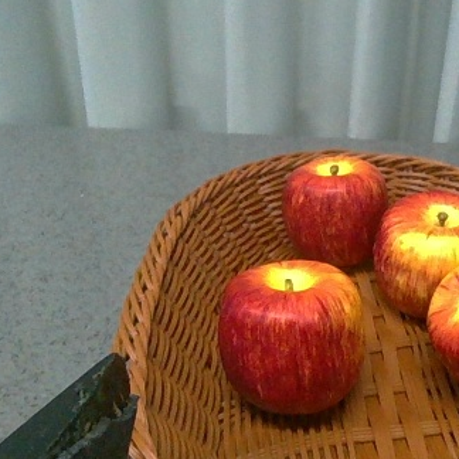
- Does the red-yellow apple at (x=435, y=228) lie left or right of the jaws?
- right
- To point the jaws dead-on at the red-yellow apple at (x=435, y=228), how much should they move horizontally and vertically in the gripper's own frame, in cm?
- right 6.4 centimetres, then down 8.1 centimetres
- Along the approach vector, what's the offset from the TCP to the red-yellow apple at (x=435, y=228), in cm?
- around 19.6 centimetres
